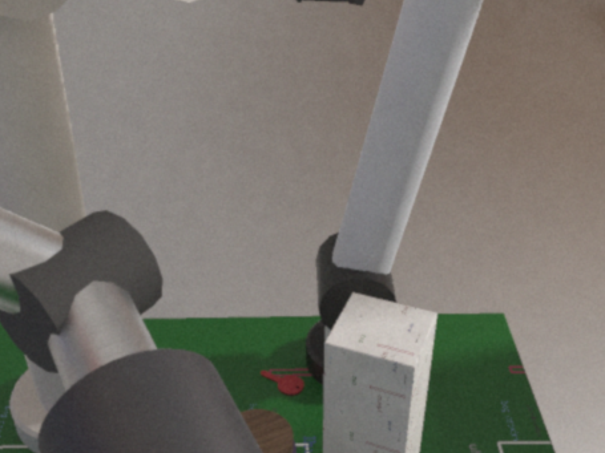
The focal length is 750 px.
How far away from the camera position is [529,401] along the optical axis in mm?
799

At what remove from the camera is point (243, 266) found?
2.081 metres

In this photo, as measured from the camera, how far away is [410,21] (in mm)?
614

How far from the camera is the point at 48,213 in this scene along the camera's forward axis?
2.004ft

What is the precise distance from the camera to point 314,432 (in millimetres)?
763

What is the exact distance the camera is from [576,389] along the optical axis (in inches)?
66.60

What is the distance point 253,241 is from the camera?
2184 mm

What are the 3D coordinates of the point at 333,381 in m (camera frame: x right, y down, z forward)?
(0.024, 0.123, 0.591)

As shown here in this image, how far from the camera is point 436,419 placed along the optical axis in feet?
2.553

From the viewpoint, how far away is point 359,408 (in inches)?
23.46
